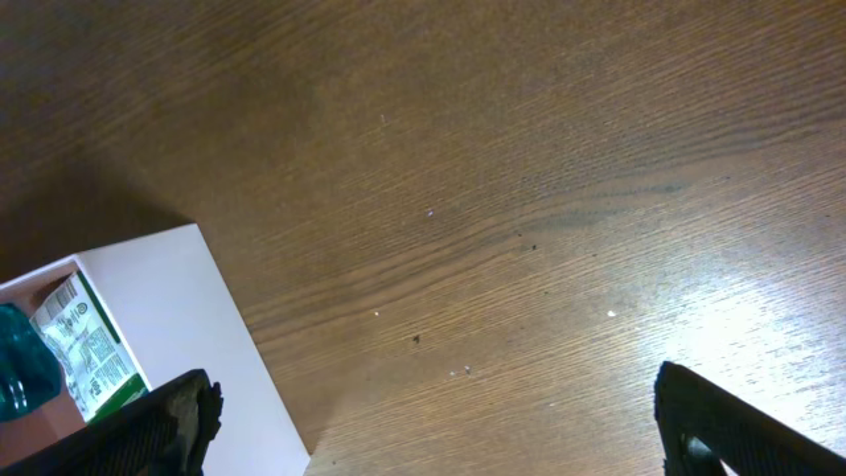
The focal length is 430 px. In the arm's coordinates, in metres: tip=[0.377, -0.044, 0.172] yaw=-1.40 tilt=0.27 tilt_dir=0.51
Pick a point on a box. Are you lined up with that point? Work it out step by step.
Box: at (160, 290)
Going straight down, the gripper lands at: (447, 242)
Offset right in the image ≈ -0.154 m
Offset up in the image ≈ -0.019 m
Image right, in the arm's axes = (cos(yaw), sin(yaw)) = (cos(-1.40), sin(-1.40)) = (0.170, -0.985)
Image up, in the arm's axes = (-sin(yaw), cos(yaw)) = (0.985, 0.170)
Move = offset right × image right + offset up × image up = -0.154 × (0.170, -0.985) + (-0.019) × (0.985, 0.170) = (-0.045, 0.148) m
New position = tip + move = (0.377, -0.044) + (-0.045, 0.148) = (0.332, 0.104) m
Length of the move = √((-0.045)² + 0.148²) = 0.155 m
Lined up (within 0.02 m)? 0.155 ≥ 0.02, so no
